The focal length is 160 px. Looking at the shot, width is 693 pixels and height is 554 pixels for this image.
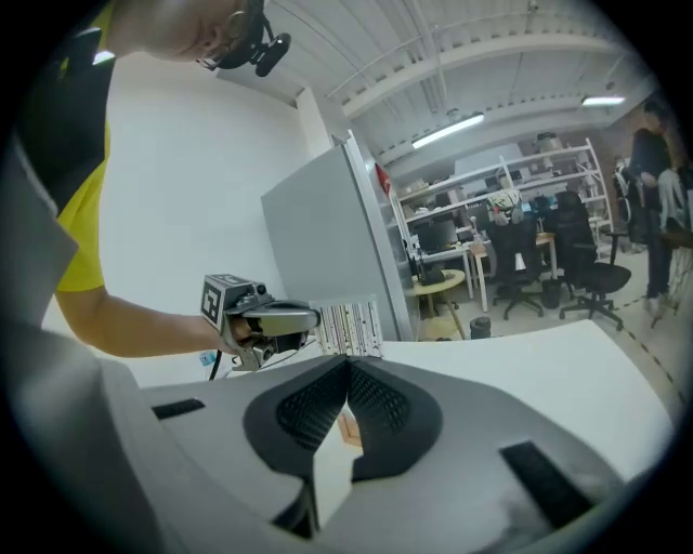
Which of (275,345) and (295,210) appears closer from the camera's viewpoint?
(275,345)

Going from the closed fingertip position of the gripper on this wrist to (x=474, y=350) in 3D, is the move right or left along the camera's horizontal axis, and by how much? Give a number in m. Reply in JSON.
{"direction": "right", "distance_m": 0.326}

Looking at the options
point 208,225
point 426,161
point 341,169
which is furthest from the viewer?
point 426,161

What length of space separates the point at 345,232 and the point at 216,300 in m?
0.469

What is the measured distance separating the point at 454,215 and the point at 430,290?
2.718 metres

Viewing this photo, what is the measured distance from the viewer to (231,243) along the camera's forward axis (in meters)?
0.695

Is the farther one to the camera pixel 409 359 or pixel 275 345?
pixel 409 359

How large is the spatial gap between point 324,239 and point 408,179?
3816 millimetres

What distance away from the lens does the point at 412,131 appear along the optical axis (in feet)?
7.391

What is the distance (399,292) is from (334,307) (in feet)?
1.232

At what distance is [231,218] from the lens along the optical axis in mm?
707

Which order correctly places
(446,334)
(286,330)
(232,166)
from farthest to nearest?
(446,334), (232,166), (286,330)

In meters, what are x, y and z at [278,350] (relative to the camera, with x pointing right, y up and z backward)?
(-0.112, -0.126, -0.244)

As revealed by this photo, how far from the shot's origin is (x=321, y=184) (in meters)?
0.582

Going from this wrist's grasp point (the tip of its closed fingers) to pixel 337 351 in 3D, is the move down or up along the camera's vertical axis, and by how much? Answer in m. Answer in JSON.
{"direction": "down", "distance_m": 0.047}

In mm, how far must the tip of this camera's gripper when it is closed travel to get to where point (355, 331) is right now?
86

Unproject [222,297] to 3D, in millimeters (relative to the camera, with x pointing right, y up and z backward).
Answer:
(-167, -32, -188)

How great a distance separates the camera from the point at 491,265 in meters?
1.435

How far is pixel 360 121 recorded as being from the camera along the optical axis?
6.184ft

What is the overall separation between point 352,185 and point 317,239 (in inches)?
9.64

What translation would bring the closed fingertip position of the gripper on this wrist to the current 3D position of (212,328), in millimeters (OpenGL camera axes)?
(-198, -31, -96)

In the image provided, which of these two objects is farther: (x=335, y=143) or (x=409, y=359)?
(x=335, y=143)

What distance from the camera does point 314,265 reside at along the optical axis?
673 millimetres

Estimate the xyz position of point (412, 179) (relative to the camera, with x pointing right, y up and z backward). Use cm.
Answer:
(155.3, 225.5, -343.0)

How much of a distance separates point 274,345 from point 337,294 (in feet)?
1.391

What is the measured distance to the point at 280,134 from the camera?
40.62 inches

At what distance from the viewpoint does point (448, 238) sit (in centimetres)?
235.7
